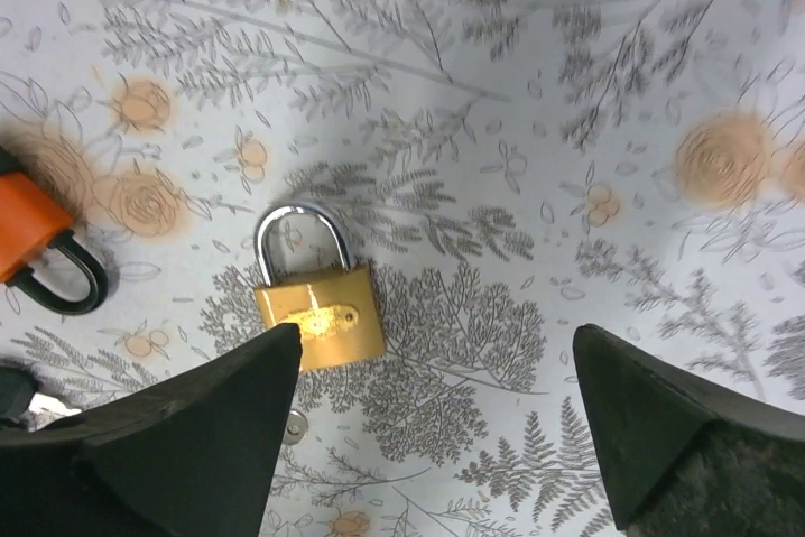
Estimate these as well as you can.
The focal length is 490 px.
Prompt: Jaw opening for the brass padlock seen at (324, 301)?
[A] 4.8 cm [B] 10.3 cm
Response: [A] 4.8 cm

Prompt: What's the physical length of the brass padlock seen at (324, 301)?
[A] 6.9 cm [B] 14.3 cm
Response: [A] 6.9 cm

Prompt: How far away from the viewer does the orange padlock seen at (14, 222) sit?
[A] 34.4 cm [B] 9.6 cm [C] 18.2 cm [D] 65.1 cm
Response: [C] 18.2 cm

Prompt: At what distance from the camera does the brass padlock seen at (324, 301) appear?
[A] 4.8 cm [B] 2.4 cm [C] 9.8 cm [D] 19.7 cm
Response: [D] 19.7 cm

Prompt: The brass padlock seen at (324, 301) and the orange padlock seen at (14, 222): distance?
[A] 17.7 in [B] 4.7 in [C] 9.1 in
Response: [B] 4.7 in

